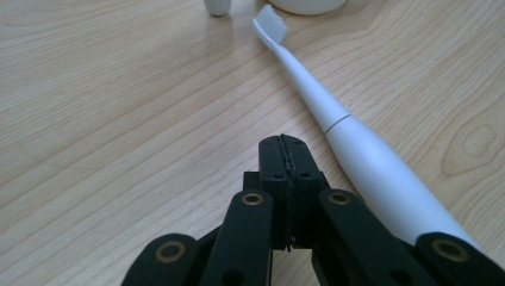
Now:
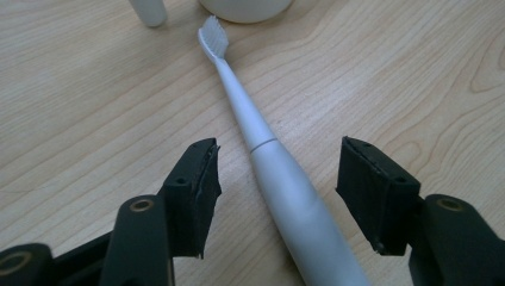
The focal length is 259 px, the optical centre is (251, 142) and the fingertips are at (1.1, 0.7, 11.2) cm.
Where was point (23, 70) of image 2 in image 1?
[90, 53]
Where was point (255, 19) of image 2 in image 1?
[316, 11]
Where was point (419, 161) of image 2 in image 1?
[496, 144]
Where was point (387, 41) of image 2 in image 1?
[445, 33]
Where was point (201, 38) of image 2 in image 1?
[258, 26]
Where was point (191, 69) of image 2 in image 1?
[257, 55]
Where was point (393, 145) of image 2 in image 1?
[467, 129]
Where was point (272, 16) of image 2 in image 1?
[332, 9]
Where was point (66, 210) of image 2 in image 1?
[138, 188]
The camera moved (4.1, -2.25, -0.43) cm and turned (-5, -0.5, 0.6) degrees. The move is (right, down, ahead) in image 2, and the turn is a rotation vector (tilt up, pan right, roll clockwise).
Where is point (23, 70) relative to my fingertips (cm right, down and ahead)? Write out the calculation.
In image 1: (90, 53)
Lens distortion: small
Without the rotation = (90, 53) rotated by (5, 0.5, -0.6) degrees = (87, 29)
Shift in x = 87 − 23 = 64 px
Pixels from centre = 87 − 251 = -164 px
Depth = (focal length × move right − pixels from centre × move ahead) / shift = (259 × 4.1 − (-164) × (-0.43)) / 64 = (1061.9 − 70.52) / 64 = 991.38 / 64 = 15.5 cm
Right of the camera ≈ -13.8 cm
Down from the camera ≈ -4.3 cm
From the fingertips = (right, down, depth) − fingertips = (-13.8, -4.3, 15.5) − (1.1, 0.7, 11.2) = (-14.9, -5.0, 4.3) cm
Is that point where the fingertips would close? no
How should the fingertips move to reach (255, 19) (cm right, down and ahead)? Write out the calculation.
In image 1: (316, 11)
Lens distortion: small
Without the rotation = (316, 11) rotated by (5, 0.5, -0.6) degrees = (320, -20)
Shift in x = 320 − 255 = 65 px
Pixels from centre = 320 − 251 = 69 px
Depth = (focal length × move right − pixels from centre × move ahead) / shift = (259 × 4.1 − 69 × (-0.43)) / 65 = (1061.9 − (-29.67)) / 65 = 1091.57 / 65 = 16.8 cm
Right of the camera = (x − centre x) × depth / focal length = (255 − 251) × 16.8 / 259 = 0.3 cm
Down from the camera = (y − centre y) × depth / focal length = (19 − 142) × 16.8 / 259 = -8.0 cm
From the fingertips = (right, down, depth) − fingertips = (0.3, -8.0, 16.8) − (1.1, 0.7, 11.2) = (-0.8, -8.7, 5.6) cm
Is that point where the fingertips would close? no
